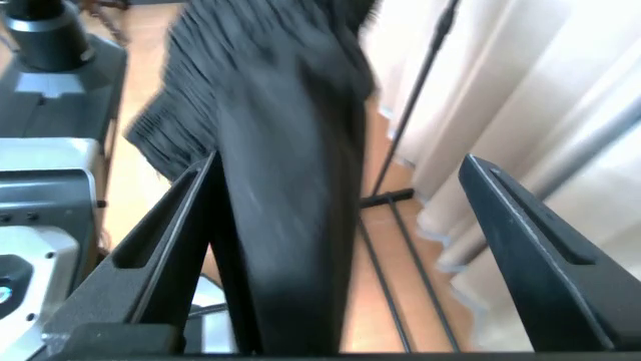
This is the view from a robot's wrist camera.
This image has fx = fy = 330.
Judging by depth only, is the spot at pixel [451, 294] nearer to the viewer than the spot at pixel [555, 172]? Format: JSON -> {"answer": false}
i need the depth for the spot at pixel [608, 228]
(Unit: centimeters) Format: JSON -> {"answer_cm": 67.0}
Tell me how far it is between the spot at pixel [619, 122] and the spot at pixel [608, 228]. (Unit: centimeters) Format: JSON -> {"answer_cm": 22.6}
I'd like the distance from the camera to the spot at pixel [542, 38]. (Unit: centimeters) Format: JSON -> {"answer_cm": 72.2}
